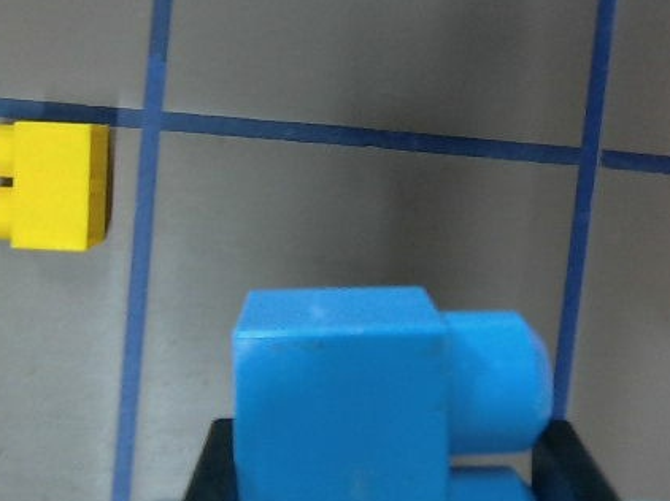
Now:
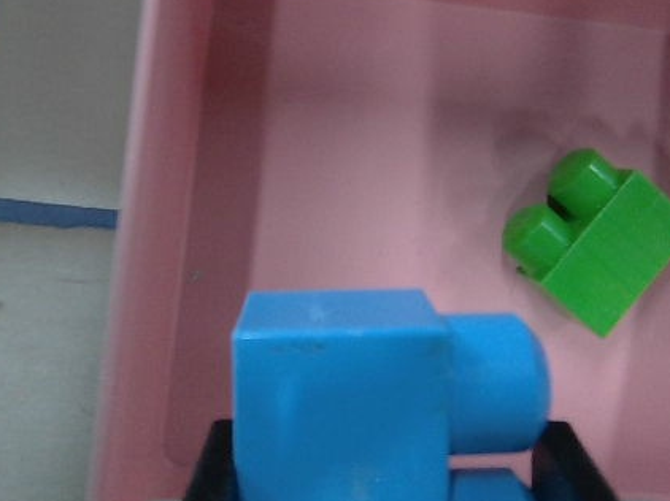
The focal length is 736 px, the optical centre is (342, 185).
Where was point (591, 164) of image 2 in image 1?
out of view
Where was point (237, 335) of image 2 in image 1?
moved
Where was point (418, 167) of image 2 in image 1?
out of view
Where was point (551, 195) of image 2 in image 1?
out of view
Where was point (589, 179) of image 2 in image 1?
out of view
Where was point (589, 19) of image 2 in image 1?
out of view
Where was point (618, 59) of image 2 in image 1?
out of view
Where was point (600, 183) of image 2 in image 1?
out of view
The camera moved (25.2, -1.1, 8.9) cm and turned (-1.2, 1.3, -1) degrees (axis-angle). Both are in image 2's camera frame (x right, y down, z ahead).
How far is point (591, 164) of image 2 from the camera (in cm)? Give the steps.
Match in image 1: out of view, so can't triangulate
Depth: about 31.5 cm
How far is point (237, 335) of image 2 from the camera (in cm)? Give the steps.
Match in image 1: it moved, so can't triangulate
Depth: about 12.6 cm
